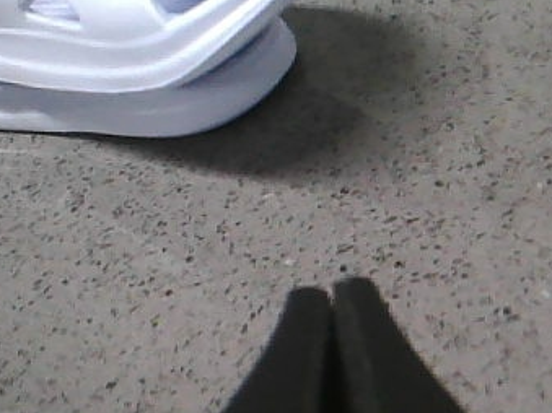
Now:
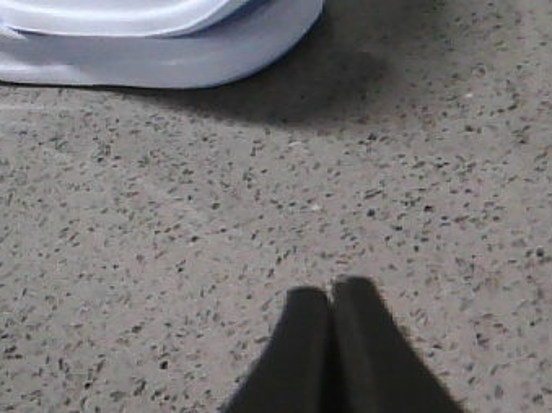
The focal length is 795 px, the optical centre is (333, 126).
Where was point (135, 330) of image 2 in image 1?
[110, 387]
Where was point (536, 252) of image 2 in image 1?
[503, 310]
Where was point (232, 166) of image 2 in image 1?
[206, 218]
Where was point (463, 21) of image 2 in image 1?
[432, 74]
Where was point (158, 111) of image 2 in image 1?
[132, 160]
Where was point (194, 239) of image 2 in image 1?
[168, 293]
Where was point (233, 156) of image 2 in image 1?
[207, 208]
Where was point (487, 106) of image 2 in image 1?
[456, 161]
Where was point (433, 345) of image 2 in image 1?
hidden
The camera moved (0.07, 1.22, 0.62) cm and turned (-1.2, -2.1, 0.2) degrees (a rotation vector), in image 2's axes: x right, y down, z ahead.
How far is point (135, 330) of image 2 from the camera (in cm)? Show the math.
Match in image 1: (110, 387)
Lens distortion: small
Corrected for the turn = (110, 387) rotated by (1.2, 2.1, -0.2) degrees = (143, 367)
Shift in y = 367 − 330 = 37 px
Pixels from centre = 367 − 126 = 241 px
Depth = (focal length × move down − pixels from centre × move ahead) ÷ shift = (795 × 1.22 − 241 × 0.62) ÷ 37 = (969.9 − 149.42) ÷ 37 = 820.48 ÷ 37 = 22.2 cm
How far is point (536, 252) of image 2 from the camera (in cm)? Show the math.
Match in image 1: (503, 310)
Lens distortion: small
Corrected for the turn = (503, 310) rotated by (1.2, 2.1, -0.2) degrees = (533, 293)
Shift in y = 293 − 252 = 41 px
Pixels from centre = 293 − 126 = 167 px
Depth = (focal length × move down − pixels from centre × move ahead) ÷ shift = (795 × 1.22 − 167 × 0.62) ÷ 41 = (969.9 − 103.54) ÷ 41 = 866.36 ÷ 41 = 21.1 cm
